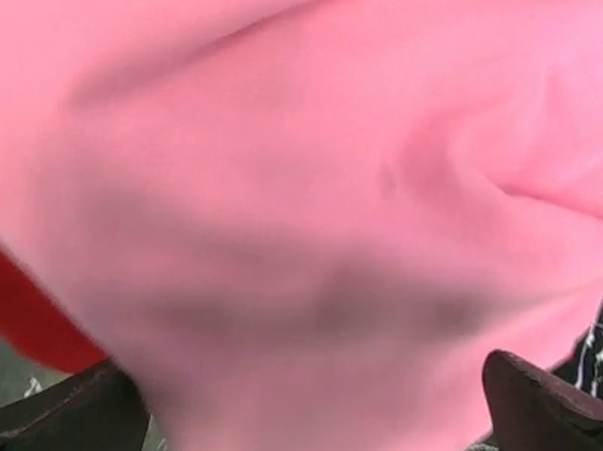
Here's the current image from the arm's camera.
**Teleop check — nudging the hand 2 cm forward, would it still be short of the pink cloth at (417, 166)?**
yep

**Is the pink cloth at (417, 166) left or right of the robot hand?**
right

